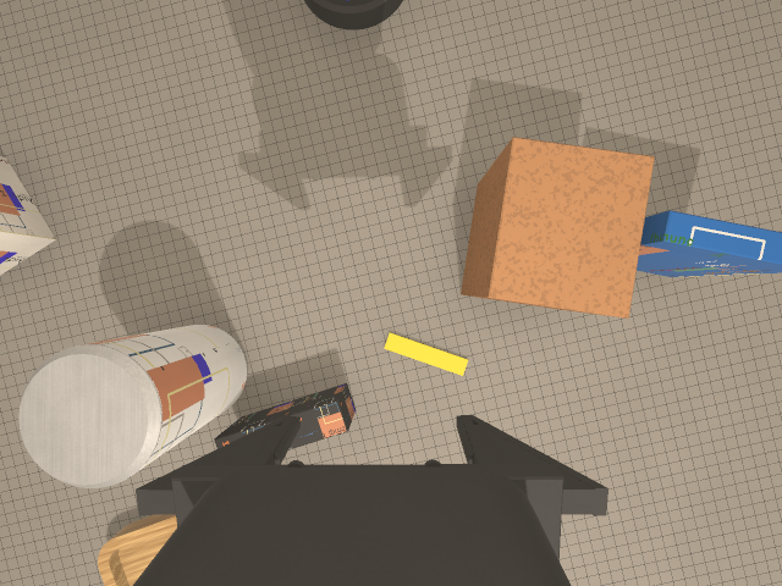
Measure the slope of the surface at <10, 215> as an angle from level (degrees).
Approximately 90 degrees.

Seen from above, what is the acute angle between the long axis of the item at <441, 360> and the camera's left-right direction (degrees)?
Approximately 19 degrees.

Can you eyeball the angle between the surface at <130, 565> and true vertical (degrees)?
Approximately 89 degrees.

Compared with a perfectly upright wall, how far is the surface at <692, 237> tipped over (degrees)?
Approximately 89 degrees.

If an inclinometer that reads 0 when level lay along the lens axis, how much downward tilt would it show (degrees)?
Approximately 88 degrees.

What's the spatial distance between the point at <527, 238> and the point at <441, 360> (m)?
Approximately 0.125m.

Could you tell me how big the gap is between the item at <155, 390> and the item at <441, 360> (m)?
Approximately 0.110m.

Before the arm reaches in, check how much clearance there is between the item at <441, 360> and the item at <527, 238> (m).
Approximately 0.046m.

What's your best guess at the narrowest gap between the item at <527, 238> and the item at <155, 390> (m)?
Approximately 0.178m.

